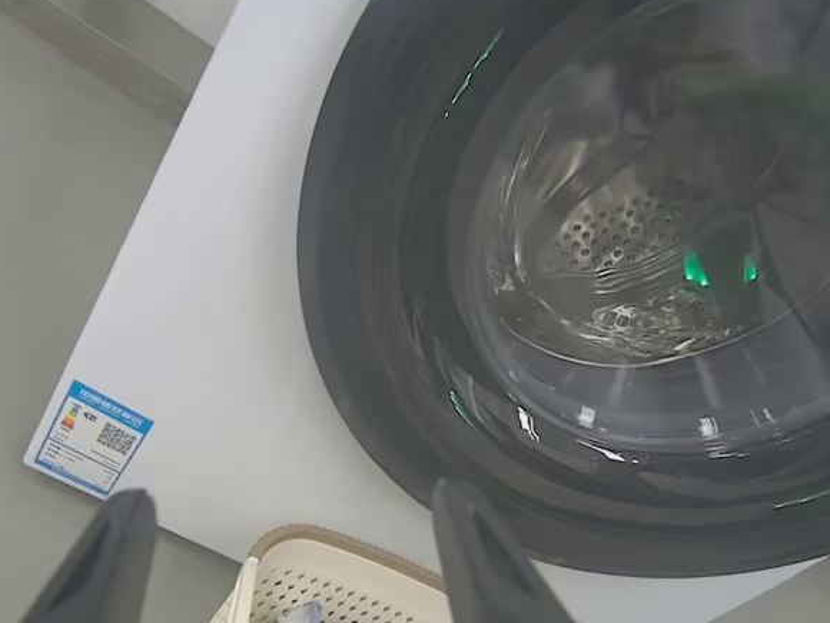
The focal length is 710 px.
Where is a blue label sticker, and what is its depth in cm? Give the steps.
Position in the image: (95, 431)
Edge pixels: (53, 421), (129, 459)
Size in the image = √((129 − 53)² + (459 − 421)²) = 85 px
True size ≈ 6.3 cm
Depth = focal length × true size / size in the image = 710 × 6.3 / 85 = 52.6 cm
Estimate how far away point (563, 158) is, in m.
0.421
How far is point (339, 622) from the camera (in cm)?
59.5
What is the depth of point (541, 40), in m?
0.345
